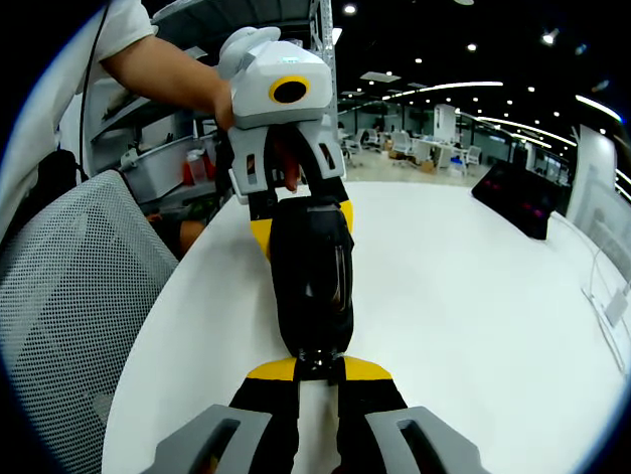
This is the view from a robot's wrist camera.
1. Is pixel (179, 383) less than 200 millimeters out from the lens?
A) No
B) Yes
B) Yes
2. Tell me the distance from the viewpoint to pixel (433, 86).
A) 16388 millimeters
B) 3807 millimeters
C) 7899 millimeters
B) 3807 millimeters
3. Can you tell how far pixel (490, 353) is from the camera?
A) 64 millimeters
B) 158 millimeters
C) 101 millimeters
C) 101 millimeters
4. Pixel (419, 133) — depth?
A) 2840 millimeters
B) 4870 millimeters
B) 4870 millimeters
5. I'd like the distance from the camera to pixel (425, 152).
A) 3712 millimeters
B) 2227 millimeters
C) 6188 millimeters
A) 3712 millimeters
